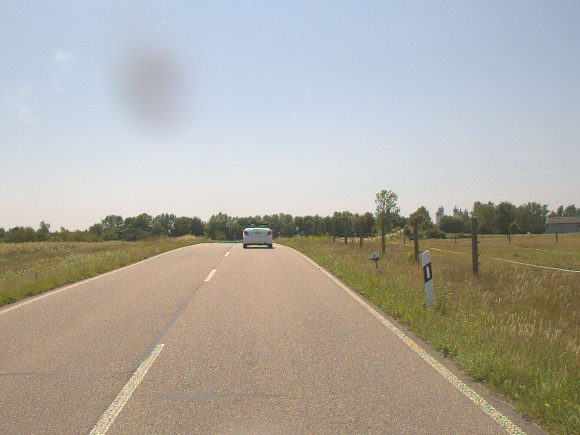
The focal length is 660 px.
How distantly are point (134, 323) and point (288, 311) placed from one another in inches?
99.0

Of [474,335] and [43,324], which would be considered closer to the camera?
[474,335]

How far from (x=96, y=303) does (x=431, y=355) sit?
6.47 m

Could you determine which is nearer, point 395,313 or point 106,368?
point 106,368

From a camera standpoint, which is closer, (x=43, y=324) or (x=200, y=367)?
(x=200, y=367)

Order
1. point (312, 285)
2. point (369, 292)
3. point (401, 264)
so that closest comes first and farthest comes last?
point (369, 292), point (312, 285), point (401, 264)

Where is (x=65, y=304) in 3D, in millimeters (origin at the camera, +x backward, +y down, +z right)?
(-11365, 1447, -3900)

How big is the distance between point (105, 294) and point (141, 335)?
4.97 m

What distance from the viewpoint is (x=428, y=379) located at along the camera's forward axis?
20.9 feet

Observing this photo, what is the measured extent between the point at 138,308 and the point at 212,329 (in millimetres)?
2518

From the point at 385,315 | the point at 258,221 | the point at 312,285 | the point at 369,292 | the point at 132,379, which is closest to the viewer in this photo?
the point at 132,379

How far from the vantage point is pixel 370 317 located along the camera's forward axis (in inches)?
398

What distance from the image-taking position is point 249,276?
54.9 feet

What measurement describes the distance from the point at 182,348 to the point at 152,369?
3.41 feet

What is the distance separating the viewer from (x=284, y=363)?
6.78 metres

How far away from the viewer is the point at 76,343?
7840mm

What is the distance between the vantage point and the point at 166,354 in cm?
727

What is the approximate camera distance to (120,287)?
14.2 meters

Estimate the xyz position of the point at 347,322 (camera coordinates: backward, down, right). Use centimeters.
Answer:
(-955, 144, 83)

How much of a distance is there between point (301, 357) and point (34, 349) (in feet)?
10.2

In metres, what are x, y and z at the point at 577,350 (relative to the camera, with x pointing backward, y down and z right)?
(-6.72, 1.28, 2.89)

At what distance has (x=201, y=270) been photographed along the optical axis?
18902 millimetres

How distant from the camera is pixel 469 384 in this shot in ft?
19.9
